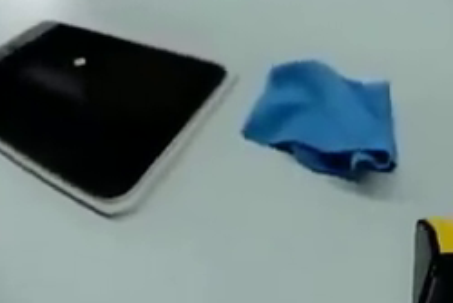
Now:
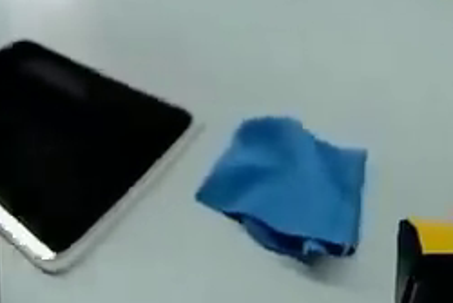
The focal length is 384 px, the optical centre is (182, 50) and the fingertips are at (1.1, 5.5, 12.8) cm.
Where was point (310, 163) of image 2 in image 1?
[340, 95]
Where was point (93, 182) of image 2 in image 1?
[141, 133]
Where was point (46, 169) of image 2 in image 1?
[91, 128]
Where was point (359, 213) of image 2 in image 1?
[393, 135]
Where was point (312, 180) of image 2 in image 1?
[346, 109]
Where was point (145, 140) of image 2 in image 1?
[185, 92]
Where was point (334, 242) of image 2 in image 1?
[381, 149]
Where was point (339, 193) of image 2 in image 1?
[373, 117]
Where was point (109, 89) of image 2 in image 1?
[143, 54]
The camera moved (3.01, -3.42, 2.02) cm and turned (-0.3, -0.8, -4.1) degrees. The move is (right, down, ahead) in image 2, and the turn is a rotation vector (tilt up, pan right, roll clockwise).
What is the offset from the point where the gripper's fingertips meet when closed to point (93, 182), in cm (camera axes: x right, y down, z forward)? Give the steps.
In image 1: (141, 133)
Lens distortion: too large to triangulate
Depth by eye: about 23.7 cm
Right of the camera: about -5.9 cm
Down from the camera: about 8.7 cm
Offset = (right, down, depth) - fingertips = (-5.9, 8.7, 23.7) - (1.1, 5.5, 12.8) = (-7.0, 3.2, 10.9) cm
Would the fingertips close on that exact spot? no
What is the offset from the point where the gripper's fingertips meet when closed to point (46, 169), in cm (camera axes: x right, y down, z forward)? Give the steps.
In image 1: (91, 128)
Lens distortion: too large to triangulate
Depth by eye: about 24.4 cm
Right of the camera: about -9.4 cm
Down from the camera: about 8.2 cm
Offset = (right, down, depth) - fingertips = (-9.4, 8.2, 24.4) - (1.1, 5.5, 12.8) = (-10.5, 2.7, 11.6) cm
Would the fingertips close on that exact spot? no
